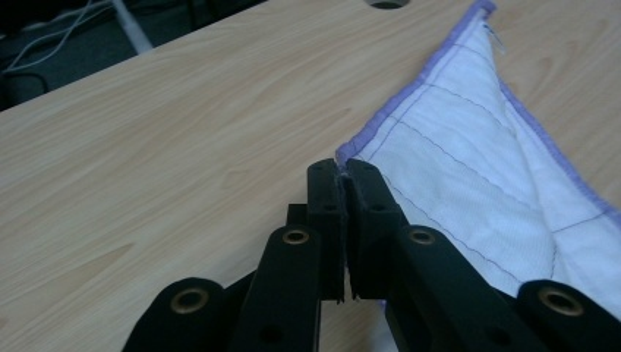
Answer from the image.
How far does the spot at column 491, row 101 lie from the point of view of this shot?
Seen from the camera, the spot at column 491, row 101 lies at a depth of 22.3 centimeters.
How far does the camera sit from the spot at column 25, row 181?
In camera coordinates, the spot at column 25, row 181 has a depth of 22.9 centimeters.
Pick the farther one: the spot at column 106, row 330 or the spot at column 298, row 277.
In this photo, of the spot at column 106, row 330 and the spot at column 298, row 277, the more distant one is the spot at column 106, row 330.
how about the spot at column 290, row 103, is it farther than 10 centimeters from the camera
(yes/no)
yes
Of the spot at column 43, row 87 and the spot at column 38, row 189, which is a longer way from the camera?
Between the spot at column 43, row 87 and the spot at column 38, row 189, the object deeper in the scene is the spot at column 43, row 87.
